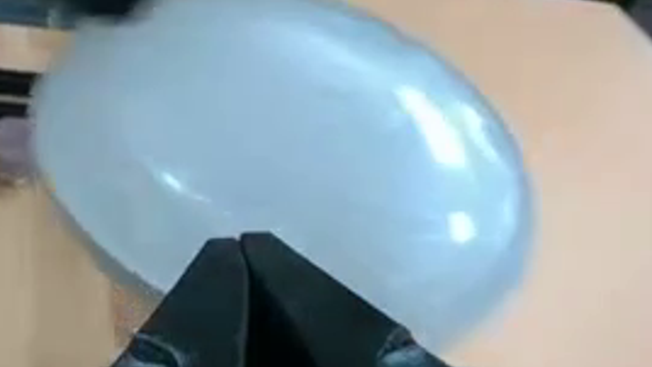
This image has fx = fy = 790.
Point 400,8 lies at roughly 47.6 inches from the camera.
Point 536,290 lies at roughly 32.7 inches from the camera.
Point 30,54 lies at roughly 32.3 inches from the camera.
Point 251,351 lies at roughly 3.6 inches from the camera.
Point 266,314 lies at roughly 3.5 inches from the camera.
